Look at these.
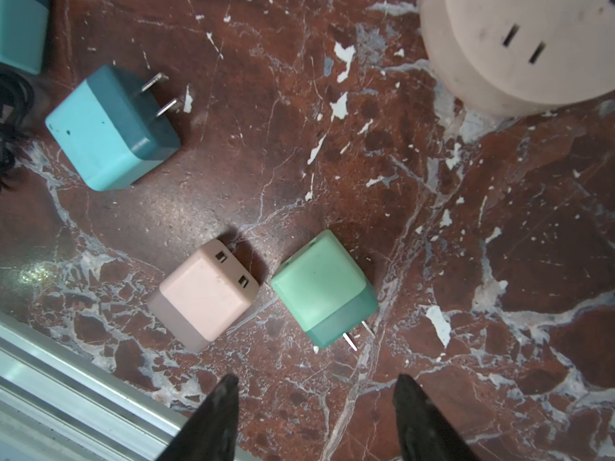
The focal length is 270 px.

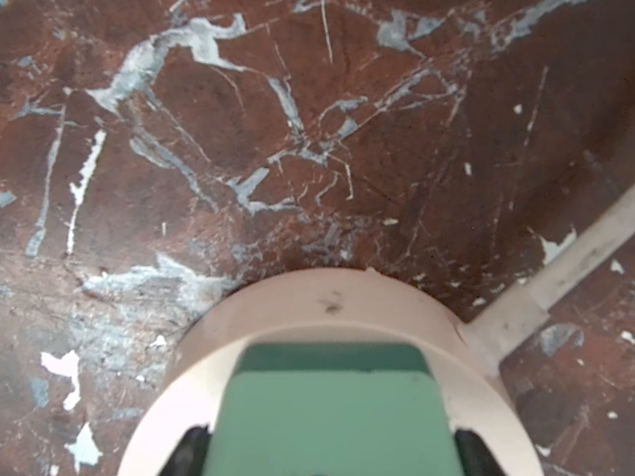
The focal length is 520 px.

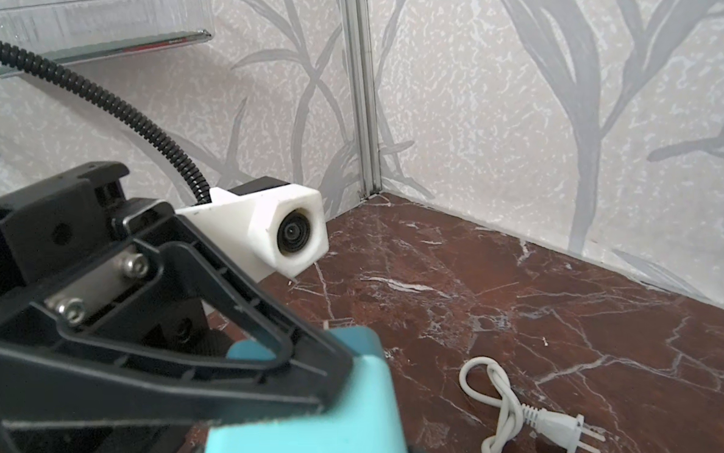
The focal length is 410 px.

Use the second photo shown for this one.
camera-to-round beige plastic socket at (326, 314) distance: 4.7 inches
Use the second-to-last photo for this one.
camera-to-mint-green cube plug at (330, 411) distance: 3.7 inches
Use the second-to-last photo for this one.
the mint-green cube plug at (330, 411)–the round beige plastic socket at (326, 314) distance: 1.2 inches
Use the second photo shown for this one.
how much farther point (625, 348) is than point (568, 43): 0.9 inches
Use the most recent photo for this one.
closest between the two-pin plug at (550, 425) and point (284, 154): the two-pin plug at (550, 425)
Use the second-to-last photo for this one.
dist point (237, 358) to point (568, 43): 4.1 inches
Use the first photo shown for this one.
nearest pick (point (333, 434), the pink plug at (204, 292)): the pink plug at (204, 292)
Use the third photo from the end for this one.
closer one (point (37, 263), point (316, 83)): point (316, 83)
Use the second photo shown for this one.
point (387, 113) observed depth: 5.1 inches
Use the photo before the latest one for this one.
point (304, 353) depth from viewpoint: 4.3 inches
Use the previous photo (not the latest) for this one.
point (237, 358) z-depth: 4.4 inches
